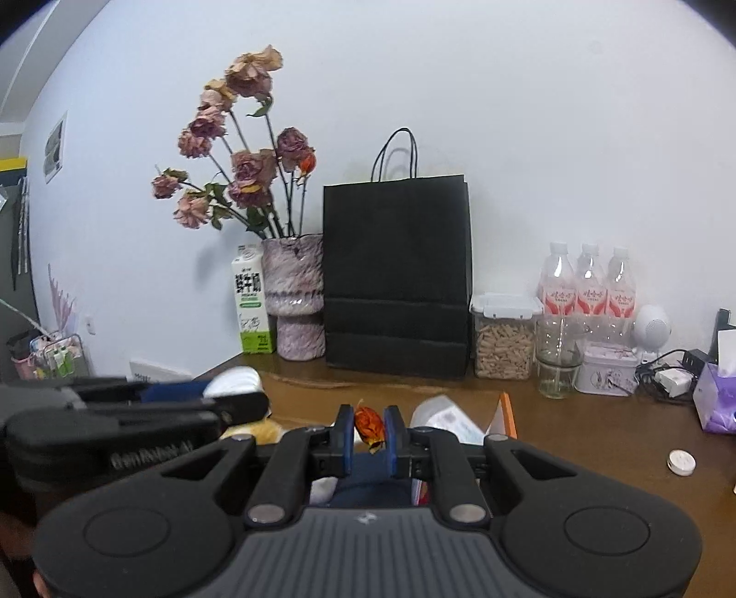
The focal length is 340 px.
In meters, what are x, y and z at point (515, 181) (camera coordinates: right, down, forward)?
(0.263, -0.270, 0.531)

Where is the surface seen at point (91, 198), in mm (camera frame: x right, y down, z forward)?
(-1175, -564, 1007)

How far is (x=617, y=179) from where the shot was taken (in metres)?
0.452

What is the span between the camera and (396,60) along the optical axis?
52.5cm

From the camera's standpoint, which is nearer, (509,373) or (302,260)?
(509,373)

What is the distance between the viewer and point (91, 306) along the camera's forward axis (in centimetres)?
118.6

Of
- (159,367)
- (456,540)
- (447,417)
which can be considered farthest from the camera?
(159,367)

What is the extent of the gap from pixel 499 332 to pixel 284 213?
0.433 m

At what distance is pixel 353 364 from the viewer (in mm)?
619

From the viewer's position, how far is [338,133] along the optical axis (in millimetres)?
617

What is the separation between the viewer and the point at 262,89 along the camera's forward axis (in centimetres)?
37.4

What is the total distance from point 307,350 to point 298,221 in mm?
251

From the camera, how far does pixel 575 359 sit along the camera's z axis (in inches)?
18.35

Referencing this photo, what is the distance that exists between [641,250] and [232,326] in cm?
96.4

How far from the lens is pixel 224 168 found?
0.736 metres

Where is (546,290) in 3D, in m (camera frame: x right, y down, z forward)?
(0.299, -0.069, 0.520)

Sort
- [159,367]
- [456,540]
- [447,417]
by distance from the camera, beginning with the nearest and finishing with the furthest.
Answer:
1. [456,540]
2. [447,417]
3. [159,367]

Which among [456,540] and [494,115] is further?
[494,115]

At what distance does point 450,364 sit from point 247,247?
479mm

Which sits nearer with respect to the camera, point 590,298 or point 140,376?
point 590,298

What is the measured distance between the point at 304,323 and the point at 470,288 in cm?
31.5

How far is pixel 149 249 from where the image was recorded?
0.923 meters

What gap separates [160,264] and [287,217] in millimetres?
596
